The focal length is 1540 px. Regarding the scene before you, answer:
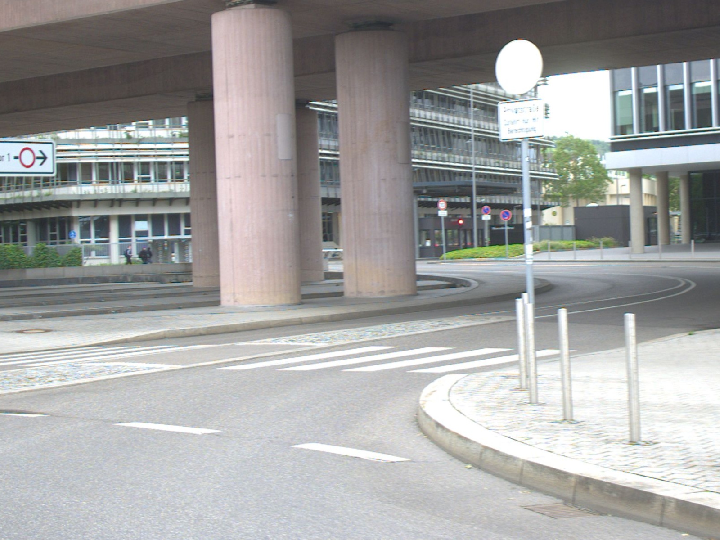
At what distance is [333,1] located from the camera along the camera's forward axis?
3921 centimetres

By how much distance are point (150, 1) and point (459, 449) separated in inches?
1170

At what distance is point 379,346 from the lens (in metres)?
25.2

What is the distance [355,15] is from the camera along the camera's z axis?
41201mm

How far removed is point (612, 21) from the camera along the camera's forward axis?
48.4 m

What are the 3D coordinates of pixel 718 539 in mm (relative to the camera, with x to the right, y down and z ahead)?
(1869, 1395, 8036)

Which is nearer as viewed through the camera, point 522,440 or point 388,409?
point 522,440

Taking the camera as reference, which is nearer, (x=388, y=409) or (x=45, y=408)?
(x=388, y=409)

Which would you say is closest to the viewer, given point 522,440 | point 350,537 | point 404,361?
point 350,537

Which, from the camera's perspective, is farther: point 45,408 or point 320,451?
point 45,408

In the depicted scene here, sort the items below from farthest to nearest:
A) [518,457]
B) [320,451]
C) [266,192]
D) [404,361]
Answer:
[266,192]
[404,361]
[320,451]
[518,457]

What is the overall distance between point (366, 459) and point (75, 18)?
3166cm

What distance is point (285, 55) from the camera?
124 ft

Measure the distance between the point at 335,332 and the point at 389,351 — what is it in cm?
507

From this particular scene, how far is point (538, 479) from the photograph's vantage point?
10.1m

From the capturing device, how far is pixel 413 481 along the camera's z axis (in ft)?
36.1

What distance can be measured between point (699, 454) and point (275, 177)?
27783 millimetres

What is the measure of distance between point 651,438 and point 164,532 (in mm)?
3926

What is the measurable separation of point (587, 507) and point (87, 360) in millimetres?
16158

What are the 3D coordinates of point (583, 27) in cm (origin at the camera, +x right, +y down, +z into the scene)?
(715, -771, 4916)

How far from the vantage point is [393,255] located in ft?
136

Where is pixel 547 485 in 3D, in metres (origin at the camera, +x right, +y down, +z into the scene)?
(1.21, 1.38, 9.96)

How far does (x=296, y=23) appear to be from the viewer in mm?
38037
